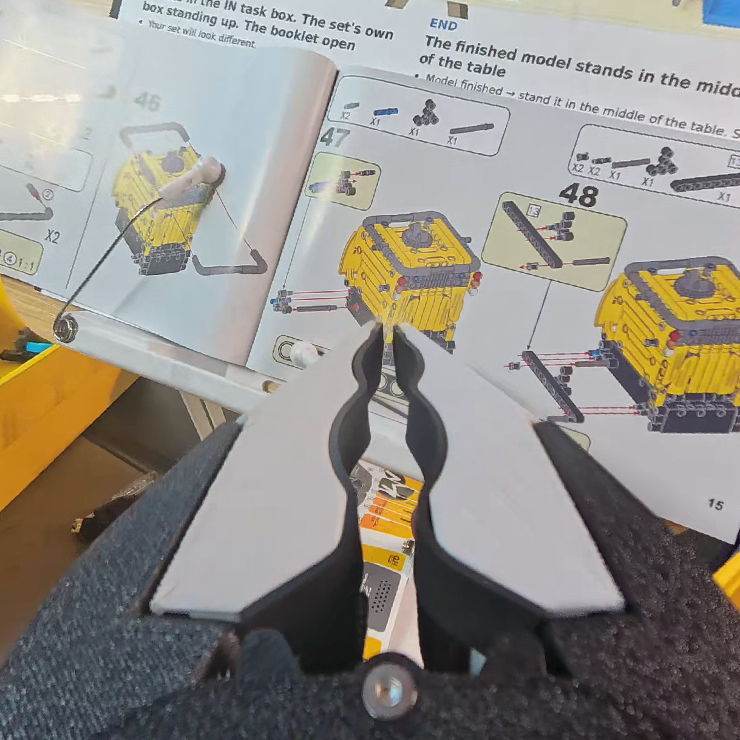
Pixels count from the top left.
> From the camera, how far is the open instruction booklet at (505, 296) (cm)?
17.6
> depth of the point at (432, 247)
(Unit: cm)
18.5
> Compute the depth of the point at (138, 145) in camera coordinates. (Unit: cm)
22.3
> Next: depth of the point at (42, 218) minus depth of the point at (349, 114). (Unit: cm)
4.0
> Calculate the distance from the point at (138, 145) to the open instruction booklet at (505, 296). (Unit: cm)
17.4
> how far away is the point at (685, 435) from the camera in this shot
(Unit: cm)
15.6
